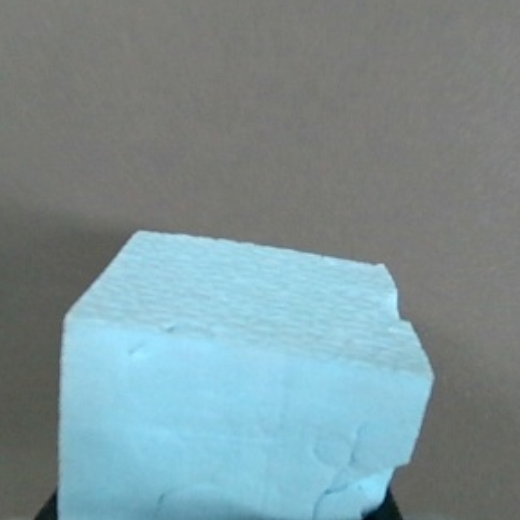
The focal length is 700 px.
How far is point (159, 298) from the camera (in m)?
0.132
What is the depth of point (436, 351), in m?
0.228
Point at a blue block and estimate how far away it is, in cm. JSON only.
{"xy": [246, 381], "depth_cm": 11.9}
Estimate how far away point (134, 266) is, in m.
0.150
